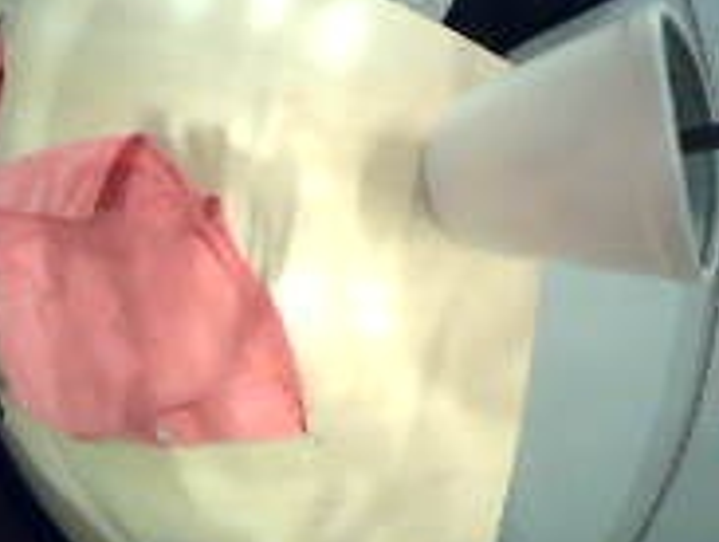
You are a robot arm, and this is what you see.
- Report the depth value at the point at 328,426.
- The depth is 27.2 cm.
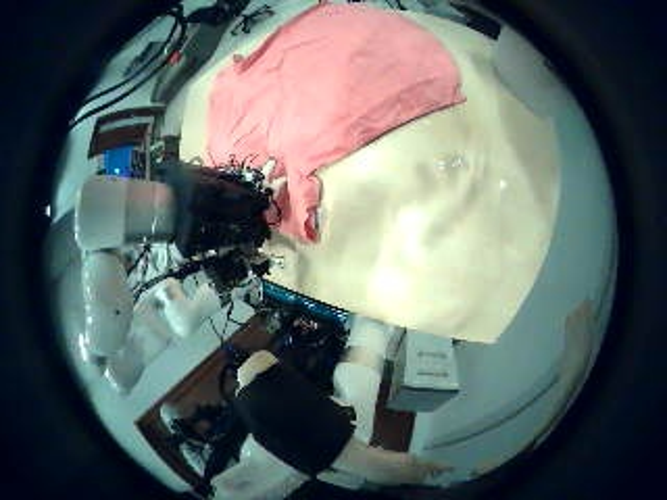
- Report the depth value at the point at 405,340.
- The depth is 105.4 cm.
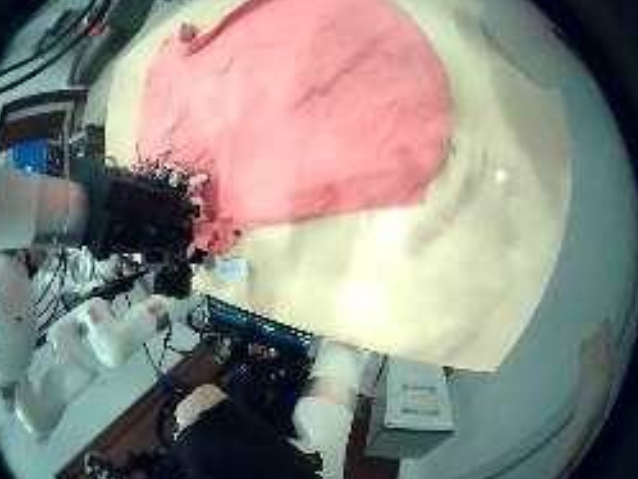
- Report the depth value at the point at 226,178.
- The depth is 29.7 cm.
